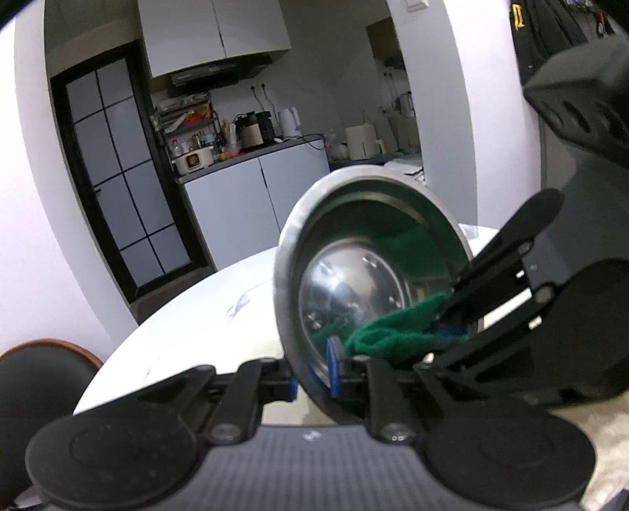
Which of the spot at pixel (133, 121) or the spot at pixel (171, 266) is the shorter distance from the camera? spot at pixel (133, 121)
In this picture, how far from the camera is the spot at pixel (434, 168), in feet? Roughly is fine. 3
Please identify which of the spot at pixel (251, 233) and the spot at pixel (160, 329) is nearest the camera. spot at pixel (160, 329)
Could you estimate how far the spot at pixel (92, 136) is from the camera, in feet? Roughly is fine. 5
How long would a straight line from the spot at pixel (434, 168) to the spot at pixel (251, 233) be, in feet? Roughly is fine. 4
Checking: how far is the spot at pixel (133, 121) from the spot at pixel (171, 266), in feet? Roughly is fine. 4
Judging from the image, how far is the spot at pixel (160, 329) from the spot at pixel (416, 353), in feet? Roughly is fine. 1
